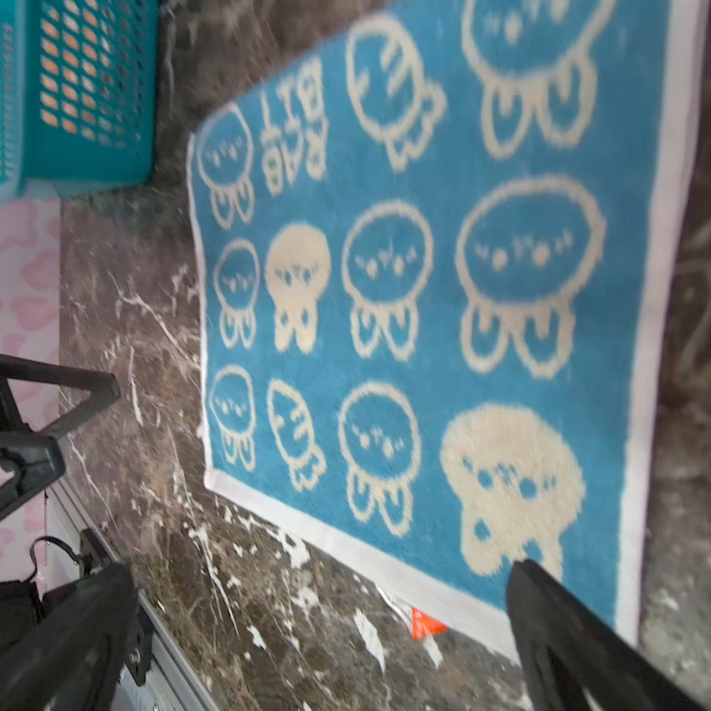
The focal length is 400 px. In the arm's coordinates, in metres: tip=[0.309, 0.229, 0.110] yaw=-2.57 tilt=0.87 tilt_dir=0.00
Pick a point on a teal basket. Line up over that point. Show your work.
Teal basket: pixel (58, 60)
Going straight down, the gripper lands at: (479, 480)
Error right in the picture ≈ -0.263 m
Error up in the picture ≈ 0.237 m
Picture right, in the arm's axes = (cos(yaw), sin(yaw)) = (cos(-2.57), sin(-2.57)) = (-0.841, -0.541)
Picture up, in the arm's axes = (-sin(yaw), cos(yaw)) = (0.541, -0.841)
Move = error right * picture right + error up * picture up = -0.263 * (-0.841, -0.541) + 0.237 * (0.541, -0.841) = (0.349, -0.057) m
New position = tip + move = (0.309, 0.229) + (0.349, -0.057) = (0.658, 0.172) m
Distance to move = sqrt(0.349^2 + (-0.057)^2) = 0.354 m
Lined up already (within 0.02 m)? 0.354 >= 0.02, so no
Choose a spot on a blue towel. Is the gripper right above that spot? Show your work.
Blue towel: pixel (437, 191)
Going straight down, the gripper lands at: (479, 480)
Error right in the picture ≈ -0.019 m
Error up in the picture ≈ 0.115 m
Picture right, in the arm's axes = (cos(yaw), sin(yaw)) = (cos(-2.57), sin(-2.57)) = (-0.841, -0.541)
Picture up, in the arm's axes = (-sin(yaw), cos(yaw)) = (0.541, -0.841)
Move = error right * picture right + error up * picture up = -0.019 * (-0.841, -0.541) + 0.115 * (0.541, -0.841) = (0.078, -0.086) m
New position = tip + move = (0.309, 0.229) + (0.078, -0.086) = (0.387, 0.143) m
Distance to move = sqrt(0.078^2 + (-0.086)^2) = 0.116 m
Lined up (within 0.02 m)? 0.116 >= 0.02, so no
